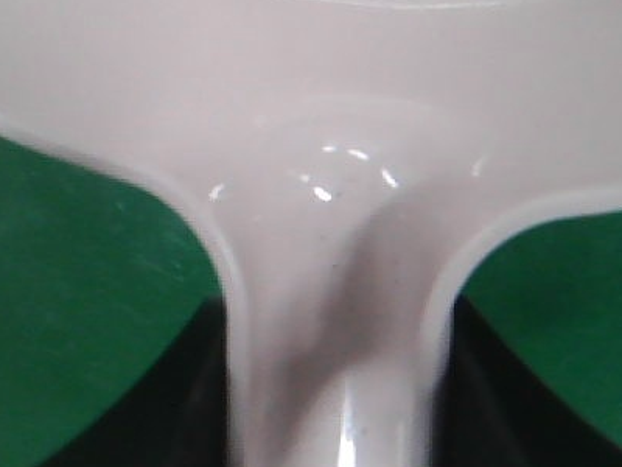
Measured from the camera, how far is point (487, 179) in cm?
10.5

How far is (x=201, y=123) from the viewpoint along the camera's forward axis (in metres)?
0.12

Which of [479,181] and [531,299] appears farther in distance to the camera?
[531,299]

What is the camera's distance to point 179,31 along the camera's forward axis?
124 millimetres

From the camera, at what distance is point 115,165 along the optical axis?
4.32 inches

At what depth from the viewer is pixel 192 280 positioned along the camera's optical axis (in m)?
0.21

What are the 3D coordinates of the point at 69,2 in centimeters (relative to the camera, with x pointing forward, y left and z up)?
(11.5, 3.7, 3.5)

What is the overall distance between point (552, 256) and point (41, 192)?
13.1cm

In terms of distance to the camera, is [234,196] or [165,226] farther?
[165,226]

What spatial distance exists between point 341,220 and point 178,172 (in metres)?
0.02

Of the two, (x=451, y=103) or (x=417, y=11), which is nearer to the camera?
(x=451, y=103)

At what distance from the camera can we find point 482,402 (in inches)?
3.52

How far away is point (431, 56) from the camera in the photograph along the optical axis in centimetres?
12.2

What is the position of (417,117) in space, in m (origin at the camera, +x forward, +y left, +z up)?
(0.115, -0.016, 0.018)

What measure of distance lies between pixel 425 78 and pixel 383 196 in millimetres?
23

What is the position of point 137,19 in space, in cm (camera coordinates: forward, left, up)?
(12.1, 2.8, 3.4)

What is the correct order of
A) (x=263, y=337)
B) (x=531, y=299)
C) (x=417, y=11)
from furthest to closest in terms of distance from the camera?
(x=531, y=299)
(x=417, y=11)
(x=263, y=337)

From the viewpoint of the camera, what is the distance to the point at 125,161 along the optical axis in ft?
0.36

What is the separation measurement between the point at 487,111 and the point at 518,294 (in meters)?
0.09

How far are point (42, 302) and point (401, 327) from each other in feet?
0.50

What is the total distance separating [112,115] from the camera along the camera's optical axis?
111 mm

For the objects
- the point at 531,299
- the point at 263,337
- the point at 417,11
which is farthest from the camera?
the point at 531,299

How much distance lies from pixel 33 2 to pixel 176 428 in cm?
6.8
